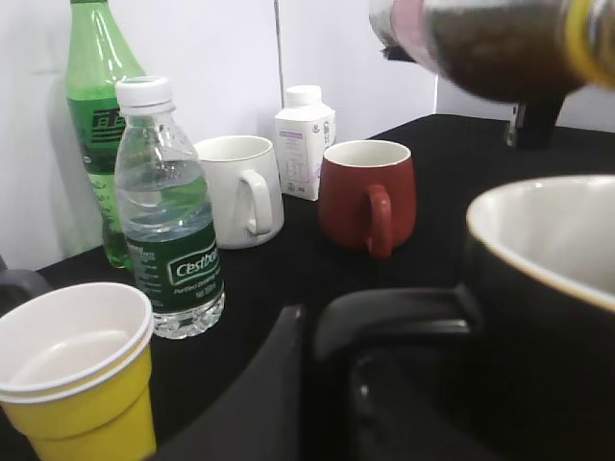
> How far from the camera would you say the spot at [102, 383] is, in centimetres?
Somewhere near 18.6 cm.
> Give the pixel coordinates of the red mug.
[370, 192]
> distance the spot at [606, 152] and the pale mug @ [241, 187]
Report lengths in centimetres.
~49.9 cm
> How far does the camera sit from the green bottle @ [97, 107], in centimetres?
Maybe 34.4 cm.
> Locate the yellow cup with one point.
[78, 376]
